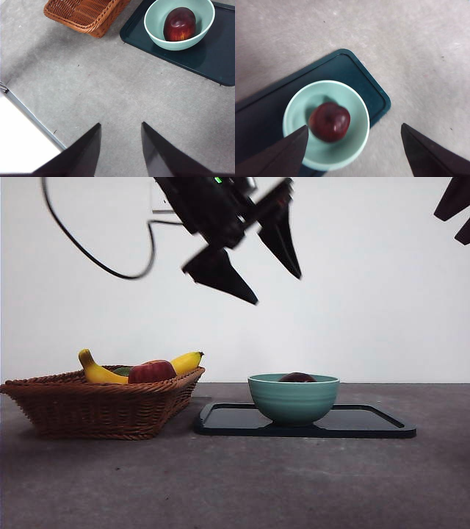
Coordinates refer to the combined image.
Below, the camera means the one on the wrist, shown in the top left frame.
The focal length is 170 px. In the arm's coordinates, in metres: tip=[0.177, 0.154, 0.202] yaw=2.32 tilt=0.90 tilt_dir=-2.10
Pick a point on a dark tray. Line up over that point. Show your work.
Dark tray: pixel (207, 61)
Going straight down, the gripper lands at: (156, 154)
Offset right in the image ≈ 0.108 m
Offset up in the image ≈ 0.157 m
Image right, in the arm's axes = (cos(yaw), sin(yaw)) = (cos(2.32), sin(2.32)) = (-0.681, 0.732)
Image up, in the arm's axes = (-sin(yaw), cos(yaw)) = (-0.732, -0.681)
Move = offset right * image right + offset up * image up = 0.108 * (-0.681, 0.732) + 0.157 * (-0.732, -0.681) = (-0.188, -0.028) m
Target = tip + move = (0.177, 0.154) + (-0.188, -0.028) = (-0.011, 0.126) m
Distance to move = sqrt((-0.188)^2 + (-0.028)^2) = 0.190 m
Lined up before the move (within 0.02 m)? 0.190 >= 0.02, so no
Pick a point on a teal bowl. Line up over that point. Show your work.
Teal bowl: pixel (156, 20)
Going straight down, the gripper lands at: (156, 154)
Offset right in the image ≈ 0.028 m
Offset up in the image ≈ 0.253 m
Image right, in the arm's axes = (cos(yaw), sin(yaw)) = (cos(2.32), sin(2.32)) = (-0.681, 0.732)
Image up, in the arm's axes = (-sin(yaw), cos(yaw)) = (-0.732, -0.681)
Move = offset right * image right + offset up * image up = 0.028 * (-0.681, 0.732) + 0.253 * (-0.732, -0.681) = (-0.204, -0.152) m
Target = tip + move = (0.177, 0.154) + (-0.204, -0.152) = (-0.027, 0.002) m
Distance to move = sqrt((-0.204)^2 + (-0.152)^2) = 0.254 m
Lined up before the move (within 0.02 m)? 0.254 >= 0.02, so no
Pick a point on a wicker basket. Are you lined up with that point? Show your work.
Wicker basket: pixel (88, 15)
Going straight down, the gripper lands at: (156, 154)
Offset right in the image ≈ -0.145 m
Offset up in the image ≈ 0.349 m
Image right, in the arm's axes = (cos(yaw), sin(yaw)) = (cos(2.32), sin(2.32)) = (-0.681, 0.732)
Image up, in the arm's axes = (-sin(yaw), cos(yaw)) = (-0.732, -0.681)
Move = offset right * image right + offset up * image up = -0.145 * (-0.681, 0.732) + 0.349 * (-0.732, -0.681) = (-0.157, -0.344) m
Target = tip + move = (0.177, 0.154) + (-0.157, -0.344) = (0.020, -0.190) m
Distance to move = sqrt((-0.157)^2 + (-0.344)^2) = 0.378 m
Lined up (within 0.02 m)? 0.378 >= 0.02, so no
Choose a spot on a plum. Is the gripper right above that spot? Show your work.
Plum: pixel (180, 24)
Going straight down, the gripper lands at: (156, 154)
Offset right in the image ≈ 0.068 m
Offset up in the image ≈ 0.202 m
Image right, in the arm's axes = (cos(yaw), sin(yaw)) = (cos(2.32), sin(2.32)) = (-0.681, 0.732)
Image up, in the arm's axes = (-sin(yaw), cos(yaw)) = (-0.732, -0.681)
Move = offset right * image right + offset up * image up = 0.068 * (-0.681, 0.732) + 0.202 * (-0.732, -0.681) = (-0.194, -0.088) m
Target = tip + move = (0.177, 0.154) + (-0.194, -0.088) = (-0.017, 0.066) m
Distance to move = sqrt((-0.194)^2 + (-0.088)^2) = 0.213 m
Lined up (within 0.02 m)? 0.213 >= 0.02, so no
